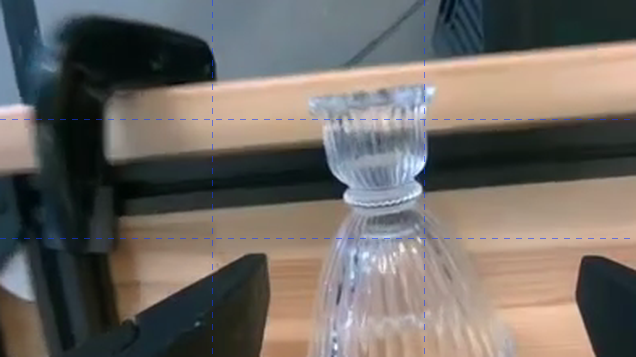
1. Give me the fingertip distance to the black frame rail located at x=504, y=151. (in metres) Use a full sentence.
The black frame rail located at x=504, y=151 sits 0.085 m from the gripper's fingertips.
